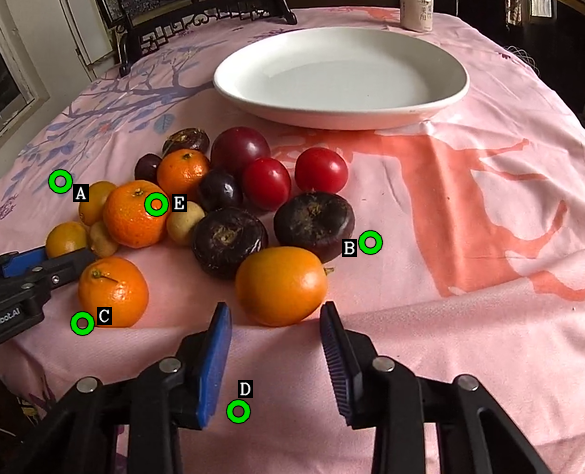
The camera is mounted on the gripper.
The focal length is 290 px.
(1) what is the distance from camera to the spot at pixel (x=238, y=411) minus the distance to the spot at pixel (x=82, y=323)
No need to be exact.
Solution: roughly -38 millimetres
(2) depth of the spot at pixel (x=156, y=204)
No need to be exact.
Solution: roughly 160 millimetres
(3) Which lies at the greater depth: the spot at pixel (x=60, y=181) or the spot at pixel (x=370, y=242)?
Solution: the spot at pixel (x=60, y=181)
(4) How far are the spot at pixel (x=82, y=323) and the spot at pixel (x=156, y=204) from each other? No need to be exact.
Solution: roughly 90 millimetres
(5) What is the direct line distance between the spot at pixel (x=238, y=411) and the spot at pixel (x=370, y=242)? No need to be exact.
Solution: roughly 107 millimetres
